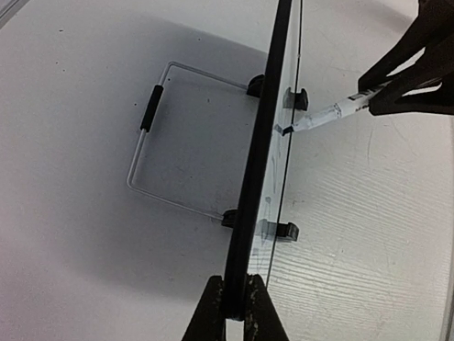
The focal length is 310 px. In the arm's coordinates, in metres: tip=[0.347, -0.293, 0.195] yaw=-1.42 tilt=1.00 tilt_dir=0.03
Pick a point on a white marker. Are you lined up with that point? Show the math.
White marker: at (357, 102)
Where the gripper would land if lowered straight down: (238, 285)
Gap right in the picture ≈ 0.073 m
Gap up in the picture ≈ 0.097 m
Picture right, in the arm's axes = (cos(yaw), sin(yaw)) = (cos(-1.42), sin(-1.42)) = (0.150, -0.989)
Picture up, in the arm's axes = (-sin(yaw), cos(yaw)) = (0.989, 0.150)
Move = gap right · picture right + gap up · picture up = 0.073 · (0.150, -0.989) + 0.097 · (0.989, 0.150) = (0.107, -0.058) m
New position = tip + move = (0.347, -0.293) + (0.107, -0.058) = (0.454, -0.351) m
Length of the move = √(0.107² + (-0.058)²) = 0.122 m
Lined up (within 0.02 m)? 0.122 ≥ 0.02, so no
